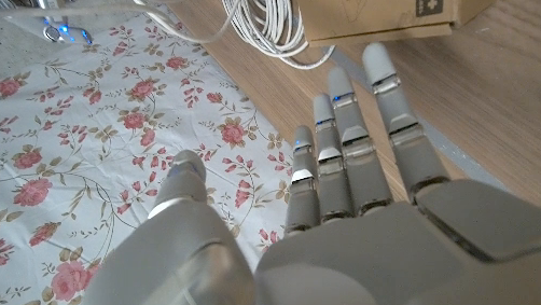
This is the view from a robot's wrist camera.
<question>distance camera the spot at (445, 12)
Give it in mm.</question>
<answer>Around 148 millimetres</answer>
<question>distance camera the spot at (306, 77)
Give it in mm.</question>
<answer>Around 405 millimetres</answer>
<question>distance camera the spot at (248, 150)
Give it in mm.</question>
<answer>Around 565 millimetres</answer>
<question>distance camera the spot at (174, 84)
Give it in mm.</question>
<answer>Around 678 millimetres</answer>
<question>distance camera the spot at (505, 28)
Give it in mm.</question>
<answer>Around 174 millimetres</answer>
<question>distance camera the spot at (259, 232)
Give it in mm.</question>
<answer>Around 460 millimetres</answer>
<question>How far back from the lens is the spot at (130, 222)? Give it in mm.</question>
<answer>Around 471 millimetres</answer>
